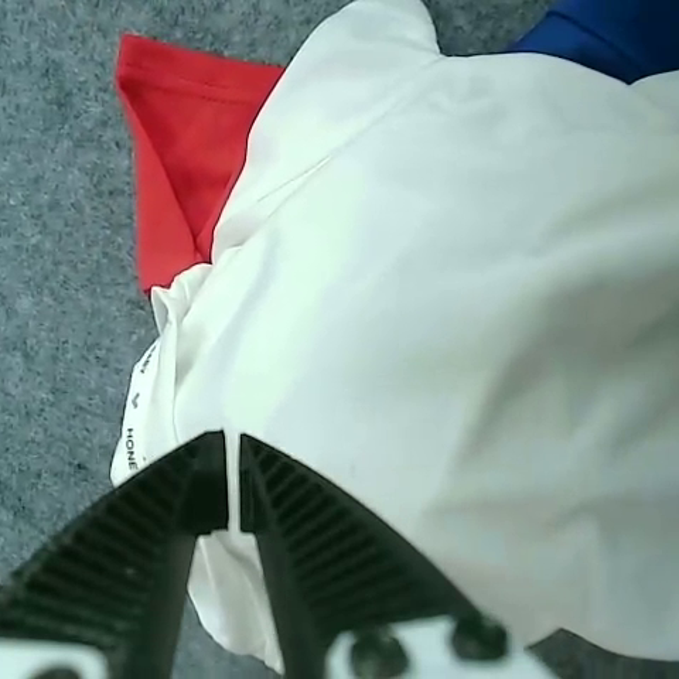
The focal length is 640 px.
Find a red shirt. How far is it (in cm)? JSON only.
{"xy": [186, 157], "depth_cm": 25.8}
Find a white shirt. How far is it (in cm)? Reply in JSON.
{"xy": [447, 313], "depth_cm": 16.2}
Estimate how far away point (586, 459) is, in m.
0.16
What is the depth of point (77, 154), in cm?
27.9
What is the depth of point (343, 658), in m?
0.08
